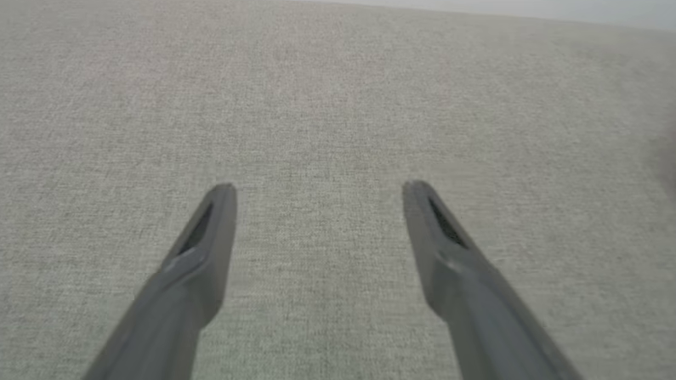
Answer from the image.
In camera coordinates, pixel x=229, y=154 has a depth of 8.7 inches.
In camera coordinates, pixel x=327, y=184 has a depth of 8.4 inches.
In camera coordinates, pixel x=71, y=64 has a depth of 10.7 inches.
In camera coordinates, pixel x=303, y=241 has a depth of 7.5 inches.
